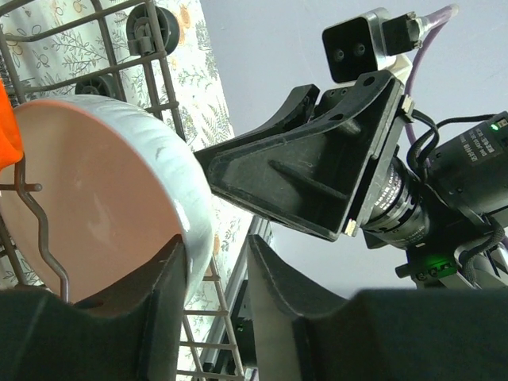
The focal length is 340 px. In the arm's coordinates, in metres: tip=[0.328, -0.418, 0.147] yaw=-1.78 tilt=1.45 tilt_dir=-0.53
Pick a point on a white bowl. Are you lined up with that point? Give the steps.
White bowl: at (122, 198)
Going straight down, the gripper lands at: (13, 254)
Gap right in the picture ≈ -0.023 m, ignoring height (the point only appears right of the landing spot because of the viewpoint)
Gap up in the picture ≈ 0.015 m
Picture right, in the arm's axes = (cos(yaw), sin(yaw)) = (cos(-1.78), sin(-1.78)) = (-0.208, -0.978)
Picture up, in the arm's axes = (-sin(yaw), cos(yaw)) = (0.978, -0.208)
Move = gap right * picture right + gap up * picture up = -0.023 * (-0.208, -0.978) + 0.015 * (0.978, -0.208) = (0.019, 0.019) m
New position = tip + move = (0.328, -0.418) + (0.019, 0.019) = (0.347, -0.399) m
Distance to move = sqrt(0.019^2 + 0.019^2) = 0.027 m
Lined up (within 0.02 m)? 0.027 >= 0.02, so no
